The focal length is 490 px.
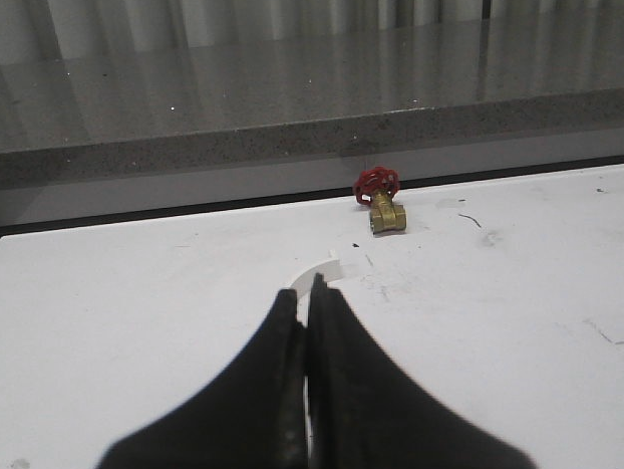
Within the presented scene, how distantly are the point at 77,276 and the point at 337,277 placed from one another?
249 millimetres

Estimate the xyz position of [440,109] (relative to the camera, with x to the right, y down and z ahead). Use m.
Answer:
(0.141, -0.136, 0.534)

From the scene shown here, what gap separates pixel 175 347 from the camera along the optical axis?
37.7 cm

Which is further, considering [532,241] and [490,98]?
[490,98]

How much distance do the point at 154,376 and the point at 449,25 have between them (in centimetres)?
99.5

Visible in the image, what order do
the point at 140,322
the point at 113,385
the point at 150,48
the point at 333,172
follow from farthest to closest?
1. the point at 150,48
2. the point at 333,172
3. the point at 140,322
4. the point at 113,385

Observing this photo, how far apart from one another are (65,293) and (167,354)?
5.72 inches

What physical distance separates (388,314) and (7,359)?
293 mm

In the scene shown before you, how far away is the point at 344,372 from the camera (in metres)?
0.08

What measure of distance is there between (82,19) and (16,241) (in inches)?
26.68

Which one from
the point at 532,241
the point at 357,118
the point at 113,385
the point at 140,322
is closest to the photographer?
the point at 113,385

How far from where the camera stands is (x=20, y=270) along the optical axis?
0.49 meters

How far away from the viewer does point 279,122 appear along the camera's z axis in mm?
535

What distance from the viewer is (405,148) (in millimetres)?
561

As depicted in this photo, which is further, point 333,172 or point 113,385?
point 333,172

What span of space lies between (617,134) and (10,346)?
659 mm

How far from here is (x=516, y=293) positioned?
0.40 m

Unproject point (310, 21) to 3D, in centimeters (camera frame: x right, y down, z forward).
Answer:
(-0.3, -48.0, 109.4)

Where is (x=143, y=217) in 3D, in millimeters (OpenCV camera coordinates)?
(-198, -20, 581)

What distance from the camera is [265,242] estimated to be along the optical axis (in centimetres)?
50.2

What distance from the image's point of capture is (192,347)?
0.37 meters

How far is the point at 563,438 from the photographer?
0.929 ft

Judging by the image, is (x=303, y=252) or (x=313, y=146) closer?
(x=303, y=252)
